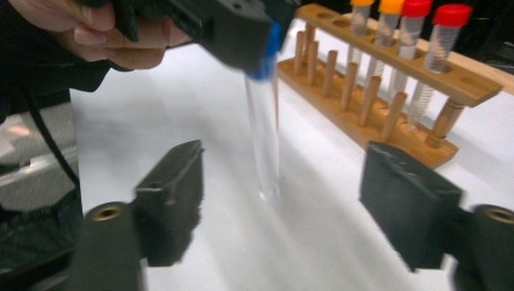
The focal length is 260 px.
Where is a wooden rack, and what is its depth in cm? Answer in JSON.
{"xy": [371, 121], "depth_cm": 28.7}
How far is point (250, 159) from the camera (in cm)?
27.4
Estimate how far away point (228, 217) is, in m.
0.23
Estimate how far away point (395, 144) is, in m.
0.26
